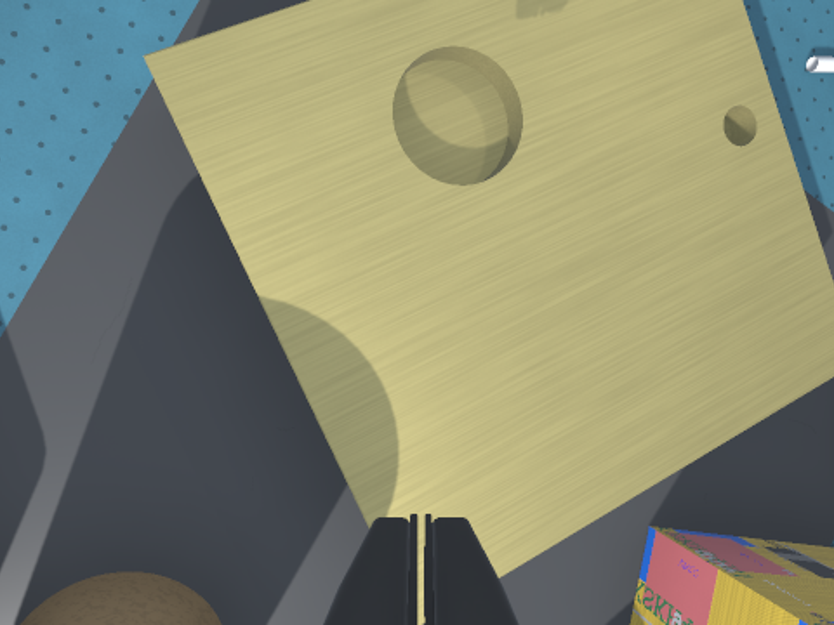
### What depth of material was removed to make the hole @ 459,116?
1.2 centimetres

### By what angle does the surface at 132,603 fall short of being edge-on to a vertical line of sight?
3 deg

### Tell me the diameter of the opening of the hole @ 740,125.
1.5 centimetres

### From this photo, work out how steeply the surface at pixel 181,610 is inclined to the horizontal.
87 deg

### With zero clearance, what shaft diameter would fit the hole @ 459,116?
4.4 centimetres

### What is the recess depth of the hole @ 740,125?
1.3 centimetres

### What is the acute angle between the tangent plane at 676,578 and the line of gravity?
0 deg

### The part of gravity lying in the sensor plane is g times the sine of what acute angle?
15 deg

